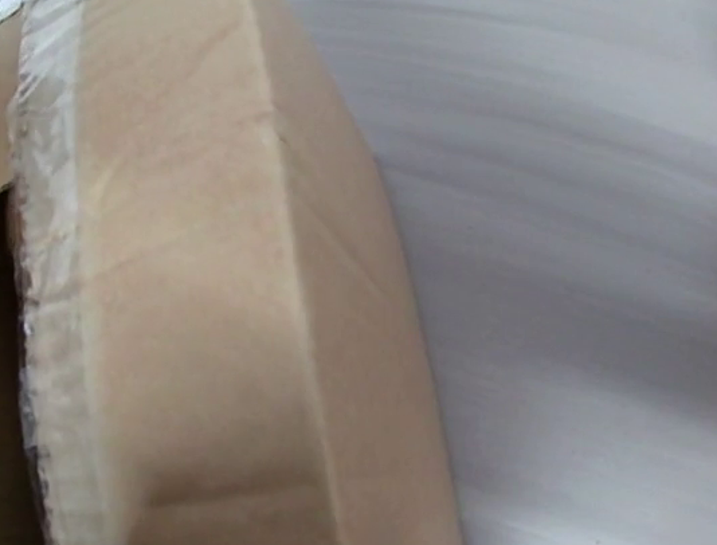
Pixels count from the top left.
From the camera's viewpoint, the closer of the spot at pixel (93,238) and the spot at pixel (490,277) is the spot at pixel (93,238).
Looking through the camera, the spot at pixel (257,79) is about 10cm away.
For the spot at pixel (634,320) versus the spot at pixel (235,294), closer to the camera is the spot at pixel (235,294).
